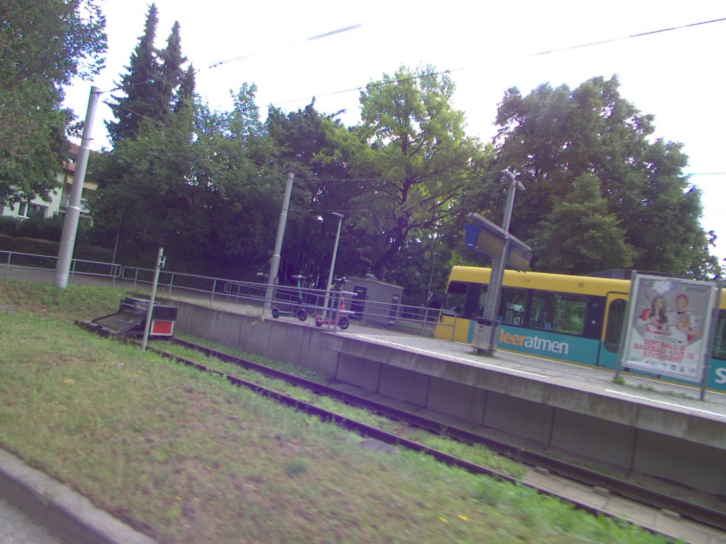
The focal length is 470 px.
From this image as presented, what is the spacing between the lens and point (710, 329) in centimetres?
886

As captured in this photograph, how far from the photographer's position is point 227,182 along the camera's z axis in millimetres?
22759

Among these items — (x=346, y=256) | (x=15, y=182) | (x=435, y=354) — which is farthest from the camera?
(x=346, y=256)

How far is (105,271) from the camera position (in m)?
24.1

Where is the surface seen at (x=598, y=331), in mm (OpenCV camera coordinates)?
(6564, 1611, 13212)

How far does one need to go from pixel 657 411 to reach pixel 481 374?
2568 mm

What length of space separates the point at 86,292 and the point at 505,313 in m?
14.9

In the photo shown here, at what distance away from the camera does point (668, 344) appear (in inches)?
368

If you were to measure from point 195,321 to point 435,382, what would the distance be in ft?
27.3

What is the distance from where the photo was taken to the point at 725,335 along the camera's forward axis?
1165 cm

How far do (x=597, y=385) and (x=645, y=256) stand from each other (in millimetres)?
16632

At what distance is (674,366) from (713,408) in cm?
163

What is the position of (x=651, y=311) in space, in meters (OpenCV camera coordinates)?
(5.82, 0.77, 9.62)

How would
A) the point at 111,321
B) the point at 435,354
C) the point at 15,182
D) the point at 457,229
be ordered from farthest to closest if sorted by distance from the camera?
the point at 457,229, the point at 15,182, the point at 111,321, the point at 435,354

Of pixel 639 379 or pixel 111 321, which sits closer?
pixel 639 379

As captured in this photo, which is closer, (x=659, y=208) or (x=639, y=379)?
(x=639, y=379)

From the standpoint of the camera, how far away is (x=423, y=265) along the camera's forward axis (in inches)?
2362

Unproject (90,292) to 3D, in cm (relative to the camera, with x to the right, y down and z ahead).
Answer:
(-950, 68, 1591)

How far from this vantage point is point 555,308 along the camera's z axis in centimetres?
1642

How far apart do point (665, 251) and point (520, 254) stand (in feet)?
40.7

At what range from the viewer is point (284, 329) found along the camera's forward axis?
39.5 ft

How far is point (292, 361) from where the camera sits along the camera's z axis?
1168 centimetres

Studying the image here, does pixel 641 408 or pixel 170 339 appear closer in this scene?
pixel 641 408
